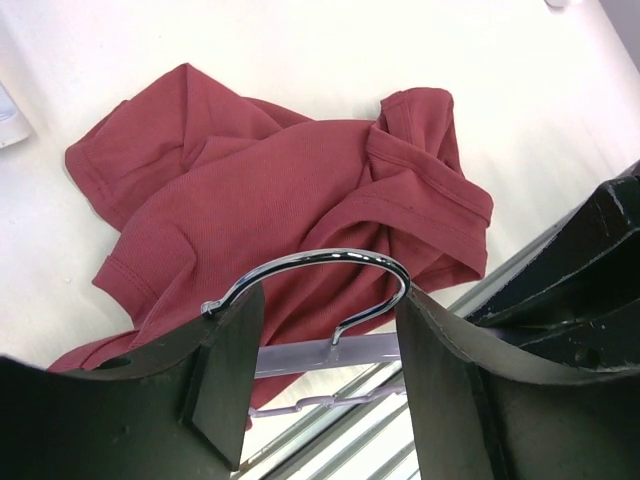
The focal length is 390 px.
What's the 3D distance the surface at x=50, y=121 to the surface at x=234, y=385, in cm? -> 26.5 cm
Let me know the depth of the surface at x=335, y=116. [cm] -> 34.6 cm
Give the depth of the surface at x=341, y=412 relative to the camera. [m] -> 0.302 m
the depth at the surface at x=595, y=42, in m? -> 0.498 m
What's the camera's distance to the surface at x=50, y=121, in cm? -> 26.9 cm
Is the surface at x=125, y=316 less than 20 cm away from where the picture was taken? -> nope
